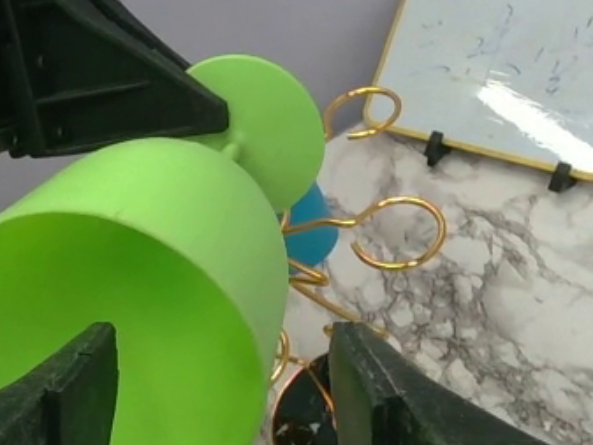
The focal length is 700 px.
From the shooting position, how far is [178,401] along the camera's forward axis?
18.5 centimetres

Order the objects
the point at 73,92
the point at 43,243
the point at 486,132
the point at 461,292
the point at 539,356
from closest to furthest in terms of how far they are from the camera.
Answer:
the point at 43,243 < the point at 73,92 < the point at 539,356 < the point at 461,292 < the point at 486,132

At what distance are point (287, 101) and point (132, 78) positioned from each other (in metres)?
0.07

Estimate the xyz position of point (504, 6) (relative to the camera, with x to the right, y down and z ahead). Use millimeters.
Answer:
(229, -239, 787)

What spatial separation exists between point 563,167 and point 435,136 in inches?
5.71

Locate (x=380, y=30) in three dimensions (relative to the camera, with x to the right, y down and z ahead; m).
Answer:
(0.106, -0.243, 0.896)

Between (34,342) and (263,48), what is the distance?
69.4 centimetres

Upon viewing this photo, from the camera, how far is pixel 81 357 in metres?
0.12

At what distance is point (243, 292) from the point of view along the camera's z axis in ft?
0.51

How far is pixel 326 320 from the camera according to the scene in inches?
28.21

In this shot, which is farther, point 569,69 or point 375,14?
point 375,14

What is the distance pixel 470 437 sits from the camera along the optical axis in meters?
0.08

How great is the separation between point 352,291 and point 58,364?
0.63 meters

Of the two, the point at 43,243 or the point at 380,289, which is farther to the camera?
the point at 380,289

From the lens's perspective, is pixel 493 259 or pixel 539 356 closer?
pixel 539 356

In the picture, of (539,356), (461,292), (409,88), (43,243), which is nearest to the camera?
(43,243)

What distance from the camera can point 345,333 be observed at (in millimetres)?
134

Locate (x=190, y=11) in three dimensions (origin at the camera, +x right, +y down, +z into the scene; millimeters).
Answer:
(-118, -235, 773)

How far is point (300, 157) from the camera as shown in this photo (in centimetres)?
30.4

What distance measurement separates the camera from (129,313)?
7.64 inches

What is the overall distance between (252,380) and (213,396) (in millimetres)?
17

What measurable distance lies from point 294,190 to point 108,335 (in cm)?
19.0

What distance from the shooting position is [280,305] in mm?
174
